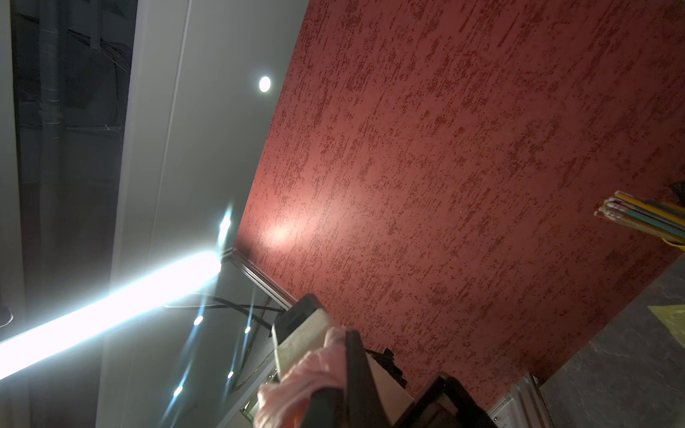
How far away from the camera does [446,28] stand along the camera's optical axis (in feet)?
1.776

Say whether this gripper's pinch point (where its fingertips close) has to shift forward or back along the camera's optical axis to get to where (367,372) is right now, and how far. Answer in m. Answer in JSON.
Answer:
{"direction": "back", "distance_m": 0.023}

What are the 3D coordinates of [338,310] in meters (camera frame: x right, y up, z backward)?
(0.001, -0.306, -0.785)

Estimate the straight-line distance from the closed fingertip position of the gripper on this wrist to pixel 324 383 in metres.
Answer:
0.027

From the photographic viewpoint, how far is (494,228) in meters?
0.568

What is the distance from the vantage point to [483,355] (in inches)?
24.72

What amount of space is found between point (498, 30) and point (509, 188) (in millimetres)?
313

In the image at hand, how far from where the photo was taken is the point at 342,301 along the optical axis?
0.774 metres

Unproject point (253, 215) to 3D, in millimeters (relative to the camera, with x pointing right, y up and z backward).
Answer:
(-306, -20, -863)

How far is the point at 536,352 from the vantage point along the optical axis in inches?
22.73

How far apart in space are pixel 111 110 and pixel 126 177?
432 mm

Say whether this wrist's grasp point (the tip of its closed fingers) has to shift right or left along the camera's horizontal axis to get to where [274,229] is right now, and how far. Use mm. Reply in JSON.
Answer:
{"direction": "left", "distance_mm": 221}

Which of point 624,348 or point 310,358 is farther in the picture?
point 624,348

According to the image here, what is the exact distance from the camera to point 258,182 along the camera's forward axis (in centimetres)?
82.6

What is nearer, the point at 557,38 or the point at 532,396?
the point at 557,38

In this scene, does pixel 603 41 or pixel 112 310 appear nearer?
pixel 603 41

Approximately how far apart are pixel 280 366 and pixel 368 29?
0.708 m

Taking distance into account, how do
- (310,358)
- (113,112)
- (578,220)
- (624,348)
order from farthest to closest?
1. (113,112)
2. (578,220)
3. (624,348)
4. (310,358)

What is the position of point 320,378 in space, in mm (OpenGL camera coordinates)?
(-5, -47, -71)

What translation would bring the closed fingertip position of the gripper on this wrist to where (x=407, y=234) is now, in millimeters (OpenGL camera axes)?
(187, -13, -557)

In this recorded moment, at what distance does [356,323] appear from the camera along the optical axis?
30.18 inches

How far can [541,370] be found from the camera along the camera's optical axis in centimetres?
57.9

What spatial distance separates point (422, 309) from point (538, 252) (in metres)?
0.306

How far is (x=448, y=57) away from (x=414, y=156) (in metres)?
0.215

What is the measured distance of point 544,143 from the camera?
0.506 metres

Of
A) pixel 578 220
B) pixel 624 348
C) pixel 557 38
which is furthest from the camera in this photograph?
pixel 578 220

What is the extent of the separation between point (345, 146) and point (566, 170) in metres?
0.498
